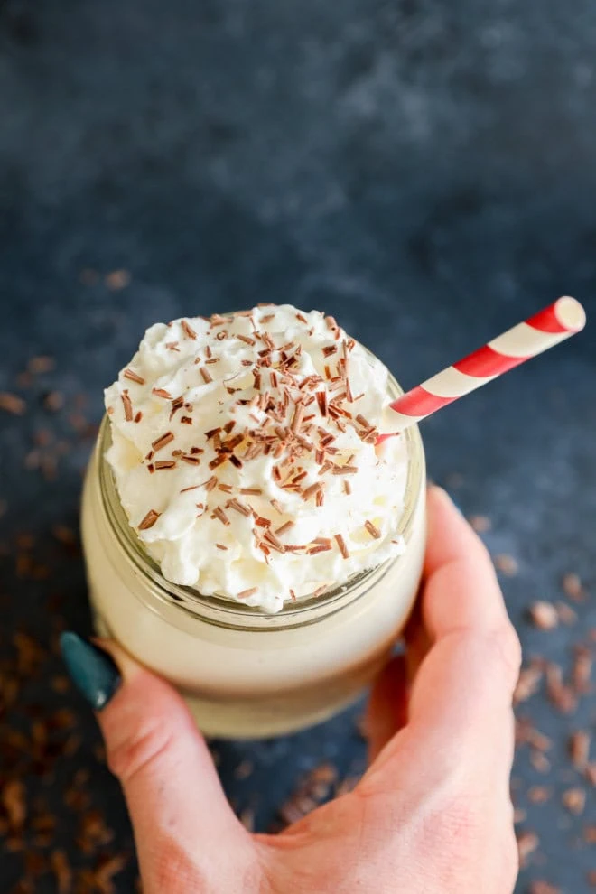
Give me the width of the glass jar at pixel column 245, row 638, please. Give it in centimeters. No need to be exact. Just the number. 7
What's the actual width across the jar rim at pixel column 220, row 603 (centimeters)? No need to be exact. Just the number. 6
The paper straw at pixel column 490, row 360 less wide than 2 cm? yes
